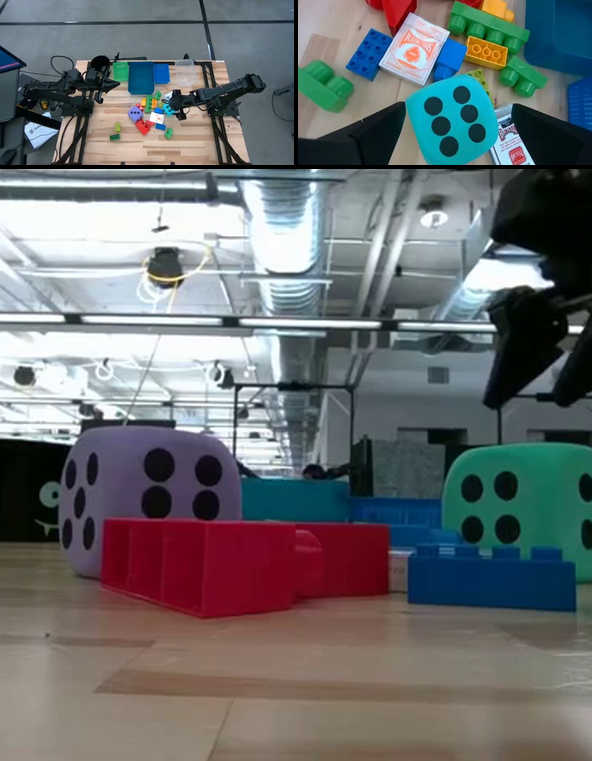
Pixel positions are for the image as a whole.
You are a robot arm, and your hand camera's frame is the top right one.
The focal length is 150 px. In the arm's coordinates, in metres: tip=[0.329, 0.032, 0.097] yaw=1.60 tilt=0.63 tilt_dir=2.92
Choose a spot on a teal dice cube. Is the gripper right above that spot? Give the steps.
Teal dice cube: pixel (452, 120)
Spot straight below the gripper: (451, 111)
Offset right in the picture ≈ 0.001 m
Offset up in the picture ≈ -0.008 m
Picture right, in the arm's axes = (cos(yaw), sin(yaw)) = (cos(1.60), sin(1.60)) = (-0.029, 1.000)
Picture up, in the arm's axes = (-sin(yaw), cos(yaw)) = (-1.000, -0.029)
Move = offset right × picture right + offset up × picture up = 0.001 × (-0.029, 1.000) + (-0.008) × (-1.000, -0.029) = (0.008, 0.001) m
Target = tip + move = (0.329, 0.032) + (0.008, 0.001) = (0.337, 0.033) m
Length of the move = √(0.008² + 0.001²) = 0.008 m
Lined up (within 0.02 m)? 0.008 < 0.02, so yes
